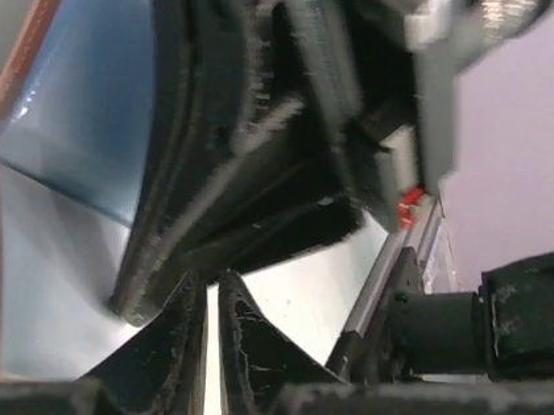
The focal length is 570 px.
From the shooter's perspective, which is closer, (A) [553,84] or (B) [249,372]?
(B) [249,372]

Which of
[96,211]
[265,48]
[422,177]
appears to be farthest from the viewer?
[96,211]

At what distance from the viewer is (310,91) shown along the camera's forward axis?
0.397 ft

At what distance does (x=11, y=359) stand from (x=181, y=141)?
0.077m

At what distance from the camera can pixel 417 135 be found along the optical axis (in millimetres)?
135

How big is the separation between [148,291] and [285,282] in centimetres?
15.4

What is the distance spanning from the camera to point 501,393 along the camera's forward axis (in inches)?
1.37

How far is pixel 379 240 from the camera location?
0.486 meters

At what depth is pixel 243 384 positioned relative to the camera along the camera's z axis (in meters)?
0.076

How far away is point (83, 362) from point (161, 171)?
70 millimetres

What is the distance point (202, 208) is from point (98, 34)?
71mm

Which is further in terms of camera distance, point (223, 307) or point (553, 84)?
point (553, 84)

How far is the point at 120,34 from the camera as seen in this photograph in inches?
7.11

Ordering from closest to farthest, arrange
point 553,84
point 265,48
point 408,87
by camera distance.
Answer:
point 265,48 < point 408,87 < point 553,84

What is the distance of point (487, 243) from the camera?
74.4 cm

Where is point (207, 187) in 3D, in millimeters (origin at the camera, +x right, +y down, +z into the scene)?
(-17, -5, 137)

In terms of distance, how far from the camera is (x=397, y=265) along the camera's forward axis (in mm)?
503

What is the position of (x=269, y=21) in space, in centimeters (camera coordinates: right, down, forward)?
(-0.2, -3.3, 10.0)

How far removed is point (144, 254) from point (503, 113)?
0.606 m

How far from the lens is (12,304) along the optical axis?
0.152 meters

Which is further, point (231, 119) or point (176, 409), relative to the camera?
point (231, 119)

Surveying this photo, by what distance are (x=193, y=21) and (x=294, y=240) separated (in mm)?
76

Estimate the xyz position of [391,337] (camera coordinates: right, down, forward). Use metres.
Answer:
(0.084, 0.098, 0.433)
